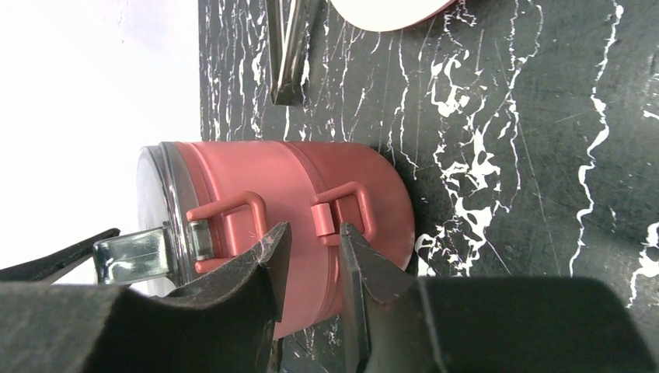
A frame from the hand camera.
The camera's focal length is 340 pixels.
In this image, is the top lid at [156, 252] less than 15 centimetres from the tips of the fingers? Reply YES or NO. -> YES
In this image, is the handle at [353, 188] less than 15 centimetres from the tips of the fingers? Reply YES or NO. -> YES
